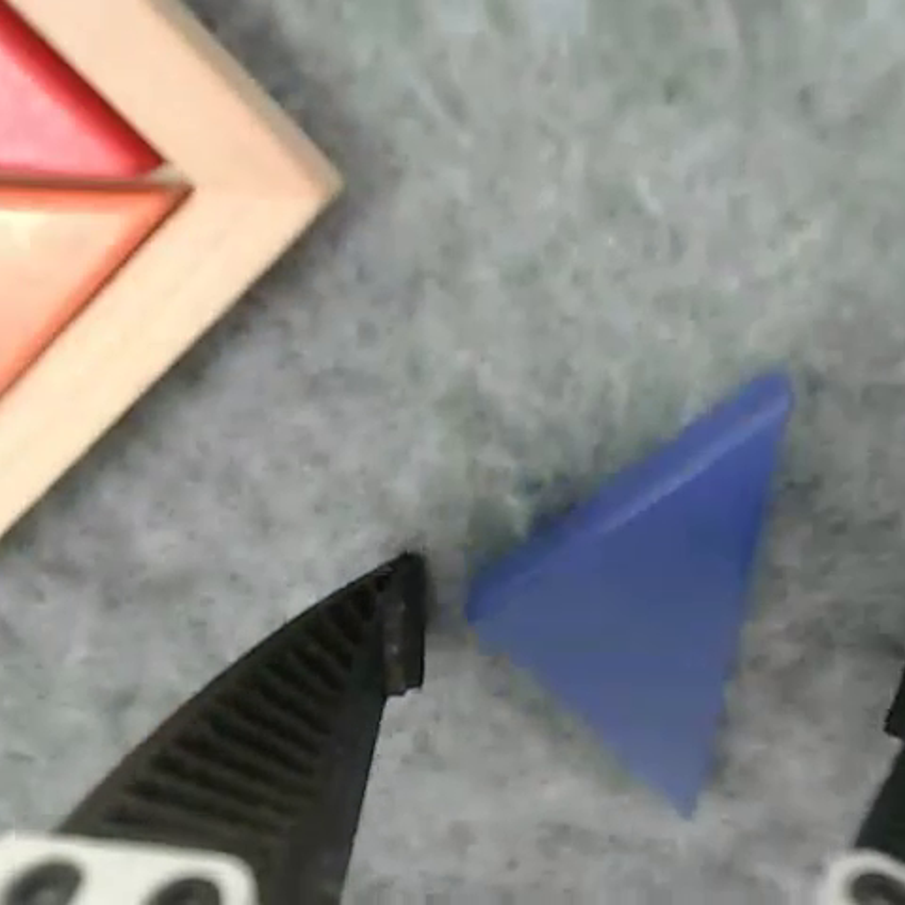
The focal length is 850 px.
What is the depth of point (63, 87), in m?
0.085
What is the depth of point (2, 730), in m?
0.137
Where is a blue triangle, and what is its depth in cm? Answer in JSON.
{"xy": [621, 604], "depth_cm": 11.3}
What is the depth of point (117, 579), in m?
0.124
